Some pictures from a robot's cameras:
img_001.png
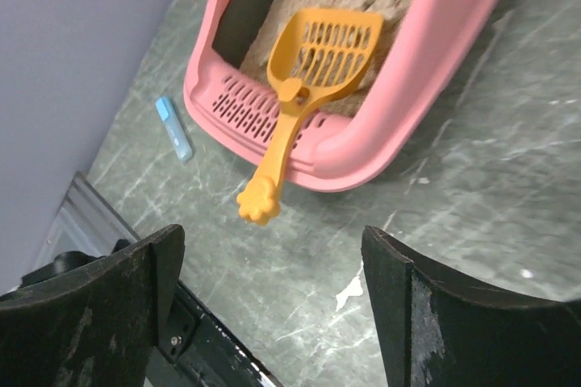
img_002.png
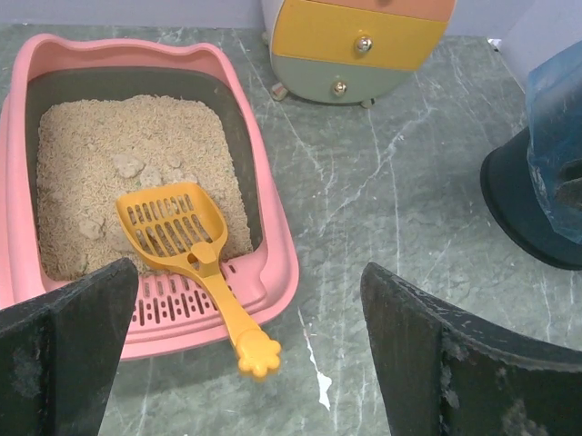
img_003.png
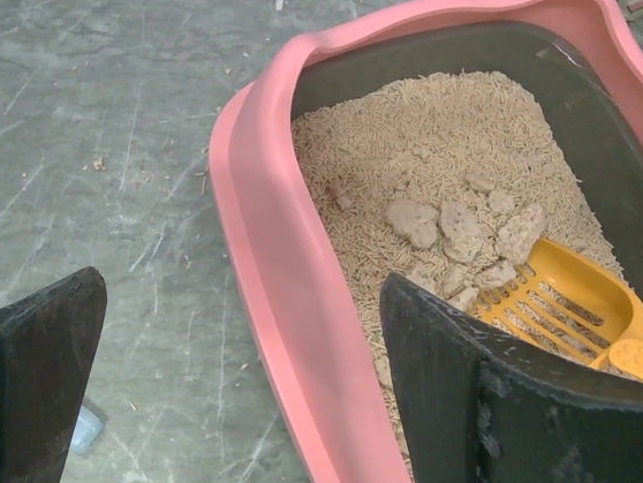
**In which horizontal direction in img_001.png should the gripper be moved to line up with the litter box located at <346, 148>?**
right

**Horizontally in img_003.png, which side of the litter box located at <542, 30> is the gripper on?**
left

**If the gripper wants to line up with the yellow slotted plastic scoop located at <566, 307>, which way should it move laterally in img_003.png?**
right

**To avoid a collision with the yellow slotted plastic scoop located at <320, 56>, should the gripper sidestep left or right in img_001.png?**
left

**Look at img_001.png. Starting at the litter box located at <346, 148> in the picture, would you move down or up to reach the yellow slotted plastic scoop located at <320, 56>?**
up

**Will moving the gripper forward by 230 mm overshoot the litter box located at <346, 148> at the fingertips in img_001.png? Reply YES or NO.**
YES

